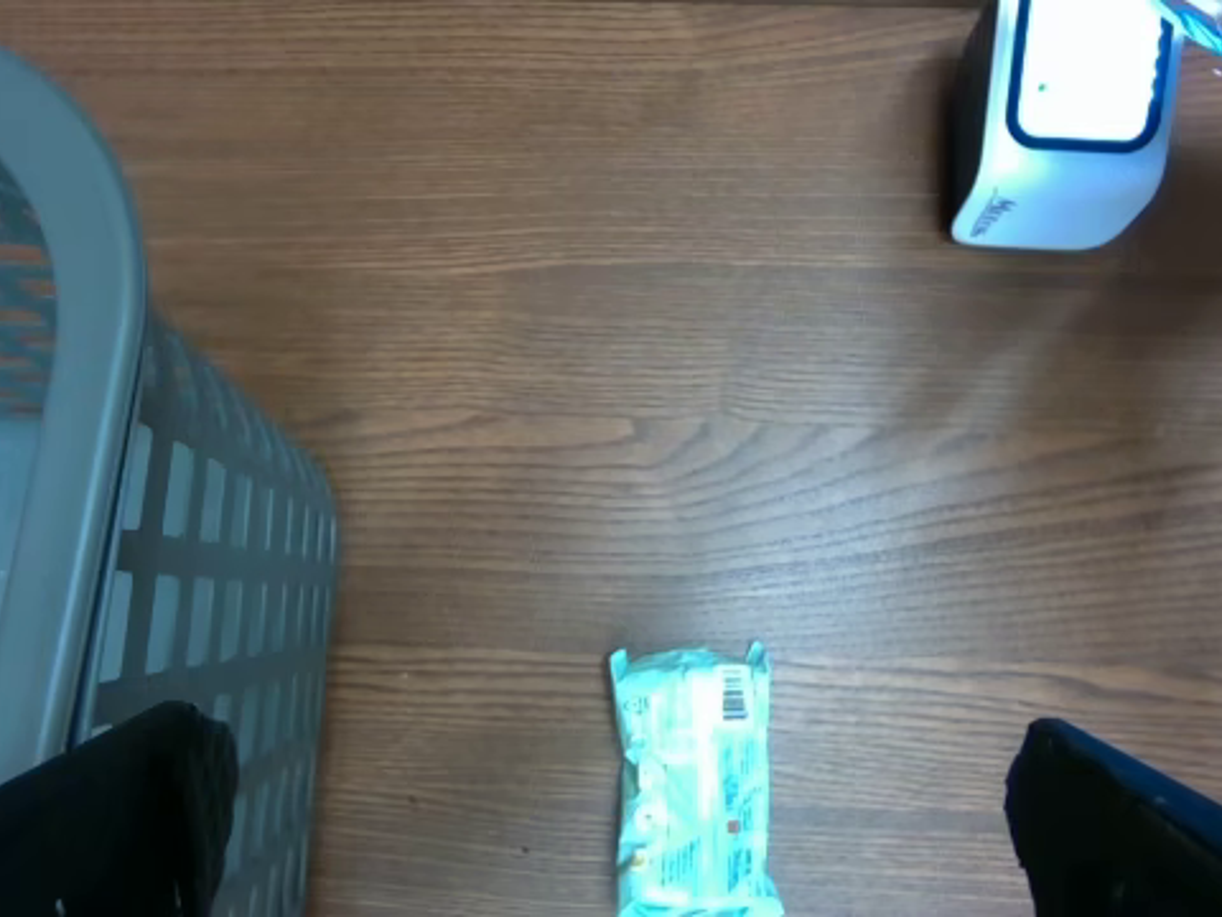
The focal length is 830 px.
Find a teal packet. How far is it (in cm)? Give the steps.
Position in the image: (693, 691)
Edge pixels: (623, 787), (768, 779)
Size in pixels = √((768 − 623)² + (787 − 779)²) = 145 px
True size ≈ 6.8 cm
Depth = focal length × true size / size in pixels = 830 × 6.8 / 145 = 38.9 cm
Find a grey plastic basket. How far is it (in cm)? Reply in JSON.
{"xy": [70, 533], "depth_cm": 15.2}
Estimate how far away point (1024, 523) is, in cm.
42.7
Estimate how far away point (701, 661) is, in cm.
40.4
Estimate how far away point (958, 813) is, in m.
0.402
